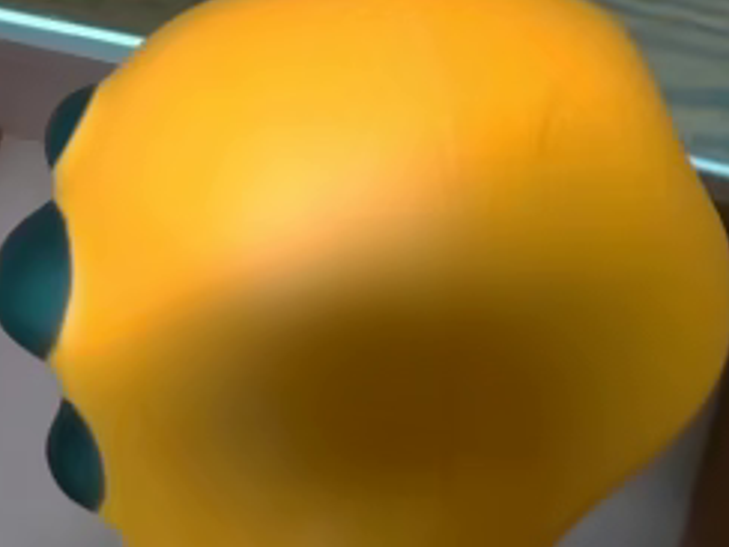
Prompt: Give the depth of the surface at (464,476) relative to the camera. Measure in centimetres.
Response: The camera is 7.2 cm from the surface at (464,476).

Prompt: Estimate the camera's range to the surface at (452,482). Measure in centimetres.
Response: It's roughly 7.2 cm from the lens.

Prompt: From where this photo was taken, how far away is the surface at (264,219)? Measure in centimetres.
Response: That's 7.1 cm.

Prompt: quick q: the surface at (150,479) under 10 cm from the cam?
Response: yes

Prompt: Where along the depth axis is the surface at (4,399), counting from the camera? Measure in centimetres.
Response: Close to 24.0 cm.

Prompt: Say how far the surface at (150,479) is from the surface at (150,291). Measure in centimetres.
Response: About 1.4 cm, straight-line.

